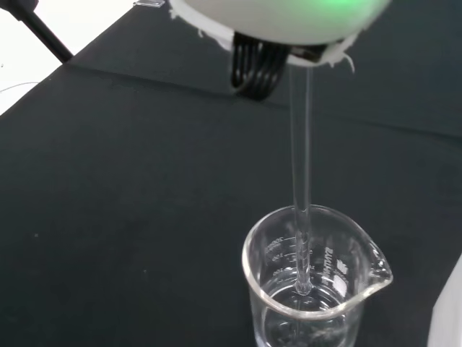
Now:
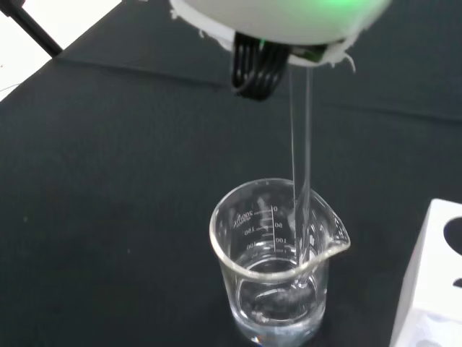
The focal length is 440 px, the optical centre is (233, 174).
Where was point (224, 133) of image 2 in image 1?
[241, 148]
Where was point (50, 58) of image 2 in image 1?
[60, 63]
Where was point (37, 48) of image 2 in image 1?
[48, 54]
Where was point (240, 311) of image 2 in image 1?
[266, 342]
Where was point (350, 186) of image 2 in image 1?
[374, 208]
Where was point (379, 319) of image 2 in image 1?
out of view
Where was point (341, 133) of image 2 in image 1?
[363, 152]
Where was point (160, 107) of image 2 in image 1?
[175, 118]
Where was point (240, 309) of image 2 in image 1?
[265, 341]
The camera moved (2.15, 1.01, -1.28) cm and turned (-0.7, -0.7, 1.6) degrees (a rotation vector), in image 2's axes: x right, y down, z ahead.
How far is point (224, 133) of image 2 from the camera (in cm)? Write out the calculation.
Same point in image 1: (241, 148)
Lens distortion: small
With the camera's turn undone = (241, 148) rotated by (0.7, 0.7, -1.6) degrees = (246, 142)
Shift in x = 246 - 224 = 22 px
Pixels from centre = 246 - 233 = 13 px
Depth = (focal length * move right - pixels from centre * move ahead) / shift = (440 * 2.15 - 13 * (-1.28)) / 22 = (946 - (-16.64)) / 22 = 962.64 / 22 = 43.8 cm
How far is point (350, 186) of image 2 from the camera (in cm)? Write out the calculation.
Same point in image 1: (374, 208)
Lens distortion: small
With the camera's turn undone = (374, 208) rotated by (0.7, 0.7, -1.6) degrees = (381, 199)
Shift in x = 381 - 350 = 31 px
Pixels from centre = 381 - 233 = 148 px
Depth = (focal length * move right - pixels from centre * move ahead) / shift = (440 * 2.15 - 148 * (-1.28)) / 31 = (946 - (-189.44)) / 31 = 1135.44 / 31 = 36.6 cm
